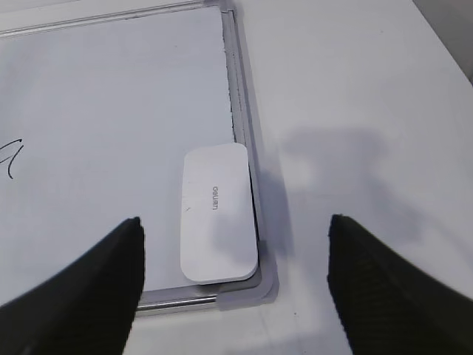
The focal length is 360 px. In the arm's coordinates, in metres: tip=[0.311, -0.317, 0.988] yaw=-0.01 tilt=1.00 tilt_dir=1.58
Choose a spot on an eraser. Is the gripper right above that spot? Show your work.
Eraser: at (219, 211)
Where the gripper would land: (240, 333)
Error right in the picture ≈ -0.016 m
Error up in the picture ≈ 0.087 m
Picture right, in the arm's axes = (cos(yaw), sin(yaw)) = (cos(-0.01), sin(-0.01)) = (1.000, -0.010)
Picture up, in the arm's axes = (-sin(yaw), cos(yaw)) = (0.010, 1.000)
Move = error right · picture right + error up · picture up = -0.016 · (1.000, -0.010) + 0.087 · (0.010, 1.000) = (-0.015, 0.087) m
Goal = tip + move = (0.311, -0.317) + (-0.015, 0.087) = (0.296, -0.230) m
Distance to move = √((-0.015)² + 0.087²) = 0.088 m
Lined up (within 0.02 m)? 0.088 ≥ 0.02, so no
